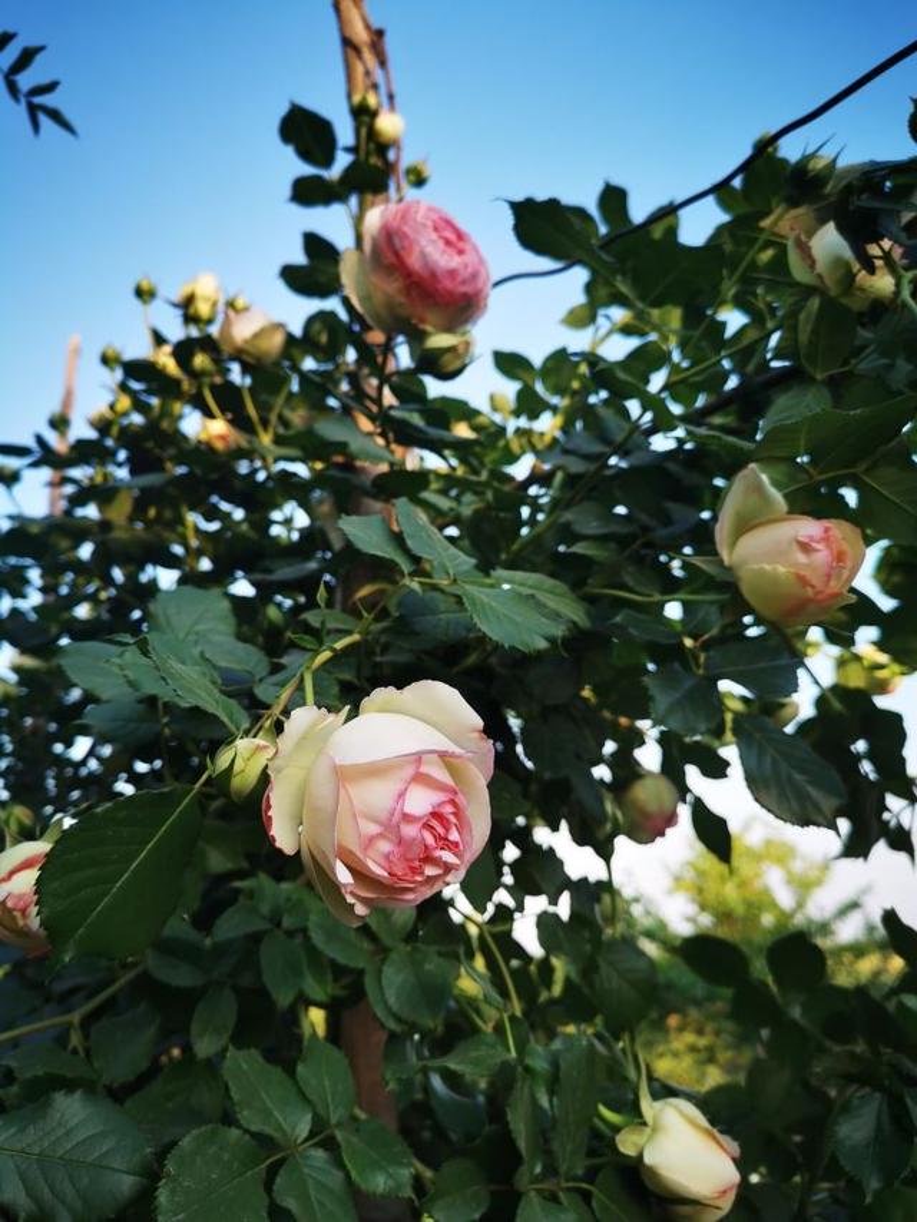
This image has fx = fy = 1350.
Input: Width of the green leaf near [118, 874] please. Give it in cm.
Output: 4 cm.
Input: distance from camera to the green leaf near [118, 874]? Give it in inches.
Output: 17 in.
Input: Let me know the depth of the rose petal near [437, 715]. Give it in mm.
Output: 424 mm.
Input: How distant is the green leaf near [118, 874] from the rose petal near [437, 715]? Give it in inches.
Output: 4 in.
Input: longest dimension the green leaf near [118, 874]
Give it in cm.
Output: 7 cm.
